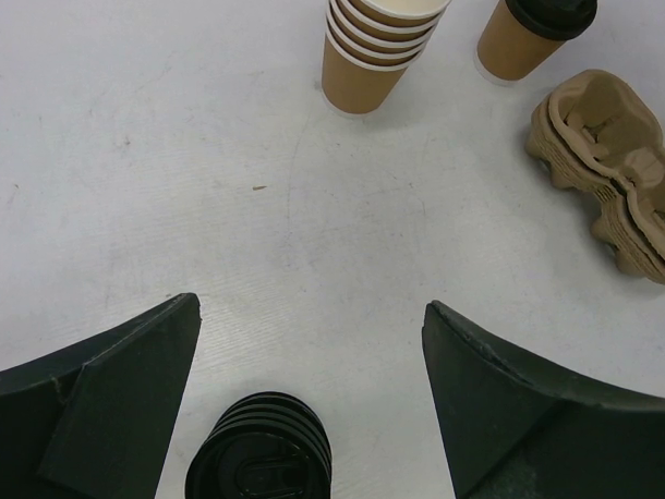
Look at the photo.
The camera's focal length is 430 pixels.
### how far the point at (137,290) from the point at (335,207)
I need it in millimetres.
185 millimeters

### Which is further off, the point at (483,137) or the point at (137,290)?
The point at (483,137) lies farther out.

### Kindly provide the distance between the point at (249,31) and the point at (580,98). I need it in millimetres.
I get 337 millimeters.

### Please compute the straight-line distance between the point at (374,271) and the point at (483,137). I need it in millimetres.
Somewhere around 194 millimeters.

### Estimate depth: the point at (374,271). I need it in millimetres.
389 millimeters, roughly.

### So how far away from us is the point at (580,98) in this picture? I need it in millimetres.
It's about 425 millimeters away.

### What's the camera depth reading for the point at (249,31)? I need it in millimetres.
Roughly 436 millimeters from the viewpoint.

